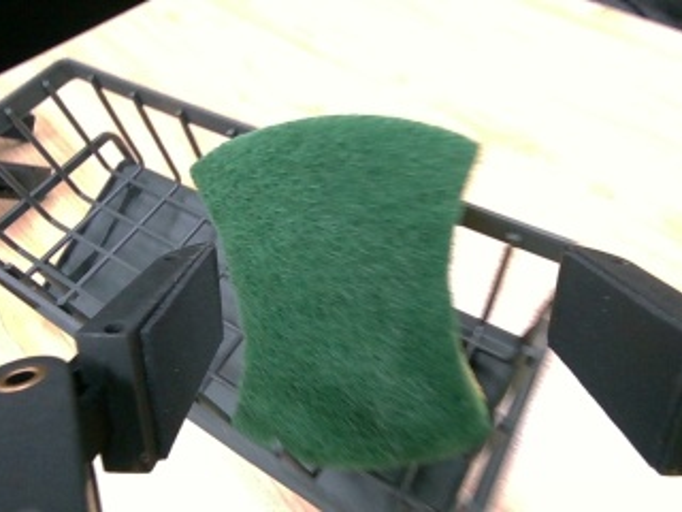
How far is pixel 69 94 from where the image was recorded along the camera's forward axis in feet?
1.222

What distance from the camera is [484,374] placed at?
0.173 meters

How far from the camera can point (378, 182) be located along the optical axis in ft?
0.390

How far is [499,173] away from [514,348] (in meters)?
0.141

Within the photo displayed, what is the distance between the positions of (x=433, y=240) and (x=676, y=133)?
25.9cm

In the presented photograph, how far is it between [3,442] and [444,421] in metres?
0.102

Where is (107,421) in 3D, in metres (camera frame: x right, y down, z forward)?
(-0.033, 0.024, 0.066)

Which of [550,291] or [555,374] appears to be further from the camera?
[550,291]

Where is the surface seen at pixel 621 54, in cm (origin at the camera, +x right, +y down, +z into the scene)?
(20.5, -14.8, 33.3)

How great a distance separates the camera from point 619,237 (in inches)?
9.70

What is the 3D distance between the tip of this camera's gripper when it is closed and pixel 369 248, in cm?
1.3

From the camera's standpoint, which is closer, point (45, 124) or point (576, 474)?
point (576, 474)

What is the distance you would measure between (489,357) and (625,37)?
30.7 cm

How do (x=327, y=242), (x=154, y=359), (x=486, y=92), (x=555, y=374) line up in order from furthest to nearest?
(x=486, y=92), (x=555, y=374), (x=327, y=242), (x=154, y=359)

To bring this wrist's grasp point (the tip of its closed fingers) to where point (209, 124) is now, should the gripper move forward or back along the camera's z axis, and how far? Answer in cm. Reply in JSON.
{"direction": "forward", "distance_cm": 7.2}

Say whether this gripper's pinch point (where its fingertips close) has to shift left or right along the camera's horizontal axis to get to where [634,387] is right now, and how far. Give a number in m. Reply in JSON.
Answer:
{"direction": "right", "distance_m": 0.037}

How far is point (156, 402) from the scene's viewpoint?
0.228ft

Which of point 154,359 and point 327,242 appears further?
point 327,242

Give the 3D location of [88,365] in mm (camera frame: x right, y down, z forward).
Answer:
(-35, 15, 65)

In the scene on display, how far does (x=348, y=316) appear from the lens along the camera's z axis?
0.409 ft

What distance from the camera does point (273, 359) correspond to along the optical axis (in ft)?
0.430

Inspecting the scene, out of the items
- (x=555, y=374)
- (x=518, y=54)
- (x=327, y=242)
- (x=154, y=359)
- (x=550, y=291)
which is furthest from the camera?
(x=518, y=54)

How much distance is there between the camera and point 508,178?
278mm

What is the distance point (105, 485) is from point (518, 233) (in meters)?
0.200

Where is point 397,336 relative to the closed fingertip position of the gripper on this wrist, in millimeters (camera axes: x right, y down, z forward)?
(4, 15, 12)

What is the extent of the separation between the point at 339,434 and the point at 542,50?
1.093 feet

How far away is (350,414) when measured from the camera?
0.129m
